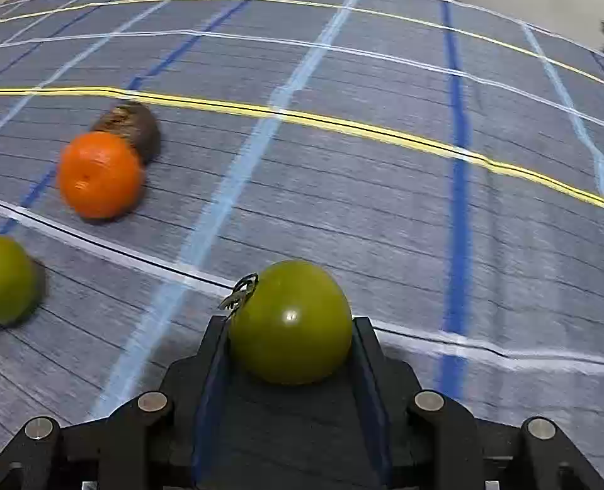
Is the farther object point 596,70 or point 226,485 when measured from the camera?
point 596,70

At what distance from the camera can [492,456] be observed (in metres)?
0.07

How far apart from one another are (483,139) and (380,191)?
0.08 m

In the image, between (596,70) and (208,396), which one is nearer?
(208,396)

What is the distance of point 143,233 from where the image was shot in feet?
0.51

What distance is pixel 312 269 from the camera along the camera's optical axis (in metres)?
0.11

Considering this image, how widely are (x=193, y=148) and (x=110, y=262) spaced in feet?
0.25

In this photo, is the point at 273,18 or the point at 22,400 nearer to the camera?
the point at 22,400

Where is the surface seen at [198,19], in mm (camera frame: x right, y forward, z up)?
(-96, 308, 210)

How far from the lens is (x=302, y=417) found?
112mm

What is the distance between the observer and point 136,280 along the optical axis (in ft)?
0.46

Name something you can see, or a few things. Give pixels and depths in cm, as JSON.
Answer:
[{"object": "dark brown fruit", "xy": [131, 126], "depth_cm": 16.6}, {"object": "green tomato", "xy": [290, 331], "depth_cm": 9.8}]

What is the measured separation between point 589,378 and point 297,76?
0.766 ft

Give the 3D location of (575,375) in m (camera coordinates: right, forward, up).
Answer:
(0.105, 0.115, -0.051)

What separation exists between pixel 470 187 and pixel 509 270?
0.159ft

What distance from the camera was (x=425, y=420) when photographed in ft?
0.23

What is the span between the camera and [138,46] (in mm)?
275

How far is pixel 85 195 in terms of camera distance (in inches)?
5.51
